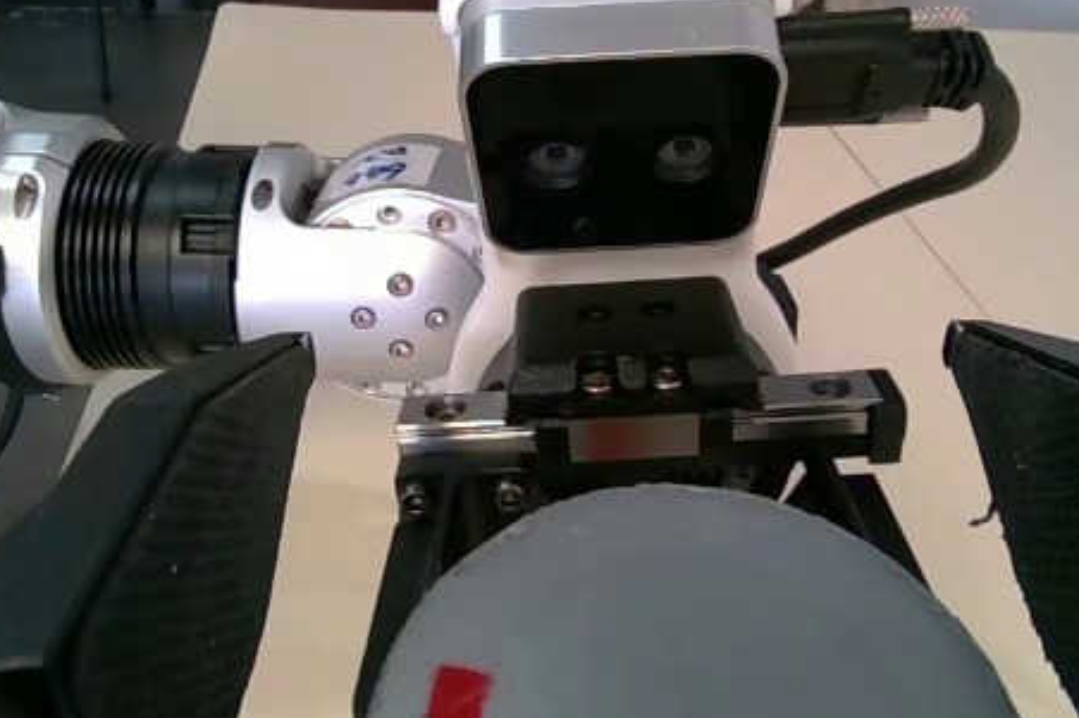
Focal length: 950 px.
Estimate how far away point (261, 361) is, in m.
0.089
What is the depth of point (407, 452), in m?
0.127
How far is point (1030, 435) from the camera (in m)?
0.087
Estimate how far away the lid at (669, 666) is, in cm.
7.4
